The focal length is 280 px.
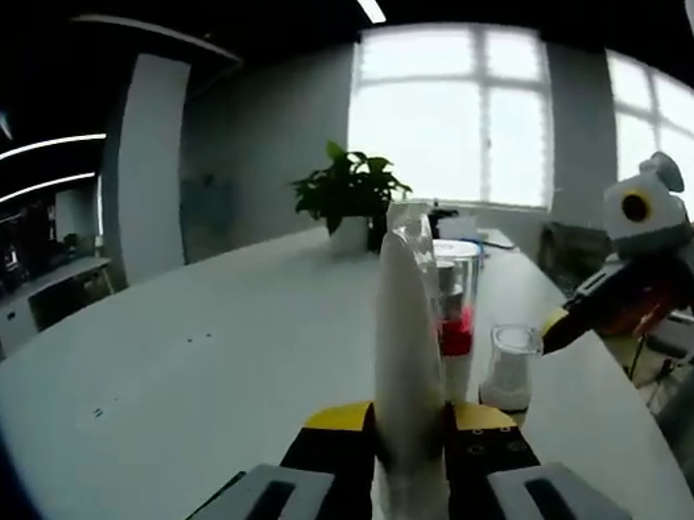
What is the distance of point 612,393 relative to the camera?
17.1 centimetres

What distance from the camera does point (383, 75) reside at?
6.662 ft

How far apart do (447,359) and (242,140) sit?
297.6cm

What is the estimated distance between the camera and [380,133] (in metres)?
2.151

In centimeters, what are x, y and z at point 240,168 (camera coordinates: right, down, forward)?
(-110.7, -93.0, 260.3)

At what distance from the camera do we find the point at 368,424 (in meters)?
0.094

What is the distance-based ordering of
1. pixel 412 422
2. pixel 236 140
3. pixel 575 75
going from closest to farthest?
pixel 412 422, pixel 575 75, pixel 236 140

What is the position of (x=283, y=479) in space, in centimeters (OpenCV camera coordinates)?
(-2.1, 5.7, 5.7)

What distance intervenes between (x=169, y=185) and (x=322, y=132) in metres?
1.526

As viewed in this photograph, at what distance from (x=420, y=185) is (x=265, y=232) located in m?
1.499

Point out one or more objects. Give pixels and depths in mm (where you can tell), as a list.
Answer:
- potted plant (346, 197): 868 mm
- small glass jar (509, 366)
- red collar (454, 317): 123 mm
- white tube (404, 342): 86 mm
- white table (177, 380): 280 mm

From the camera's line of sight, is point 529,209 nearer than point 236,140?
Yes

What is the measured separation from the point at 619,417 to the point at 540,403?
0.095 metres

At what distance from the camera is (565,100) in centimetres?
142.4

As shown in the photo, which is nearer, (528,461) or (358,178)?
(528,461)

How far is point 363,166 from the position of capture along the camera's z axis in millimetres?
883

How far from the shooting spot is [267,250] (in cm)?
111.2

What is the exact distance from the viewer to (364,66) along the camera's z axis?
2.067 meters
